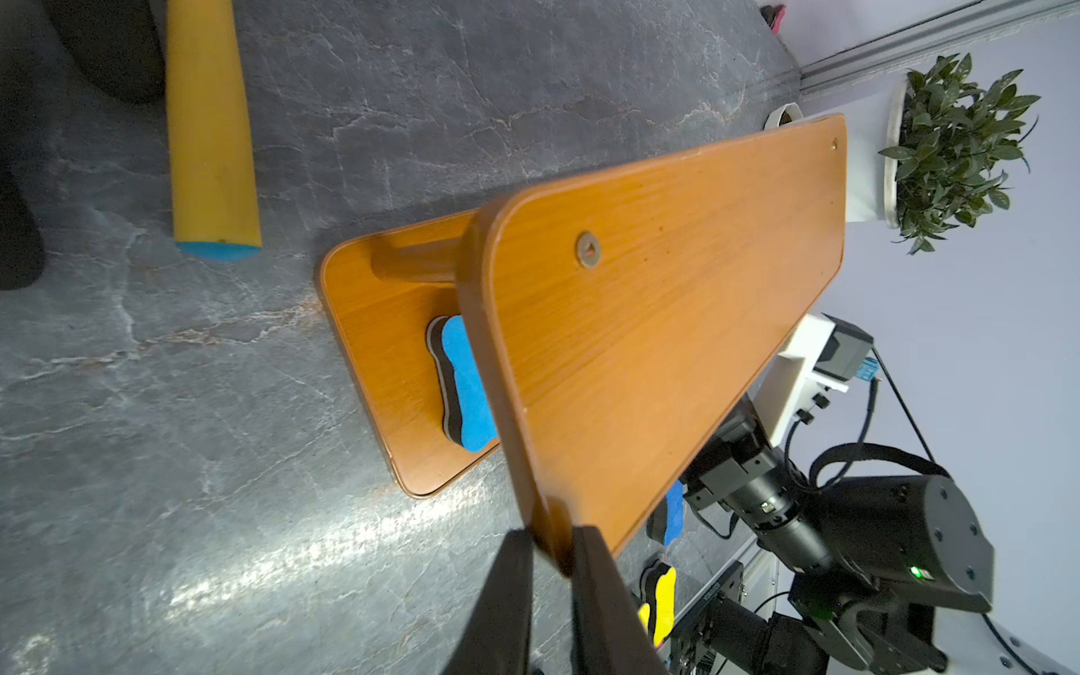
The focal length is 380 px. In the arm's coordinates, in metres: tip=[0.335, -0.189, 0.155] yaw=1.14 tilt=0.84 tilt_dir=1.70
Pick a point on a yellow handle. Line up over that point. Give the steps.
Yellow handle: pixel (215, 202)
Where the gripper would land: (361, 425)
Gap right in the picture ≈ -0.054 m
Gap up in the picture ≈ 0.091 m
Picture right, in the arm's axes = (cos(yaw), sin(yaw)) = (cos(1.14), sin(1.14)) = (0.418, 0.909)
Picture up, in the arm's axes = (-sin(yaw), cos(yaw)) = (-0.909, 0.418)
Move = gap right × picture right + gap up × picture up = -0.054 × (0.418, 0.909) + 0.091 × (-0.909, 0.418) = (-0.105, -0.011) m
Target = tip + move = (0.335, -0.189) + (-0.105, -0.011) = (0.230, -0.200) m
Distance to move = √((-0.105)² + (-0.011)²) = 0.106 m
Lined up before the move (within 0.02 m)? 0.106 ≥ 0.02, so no
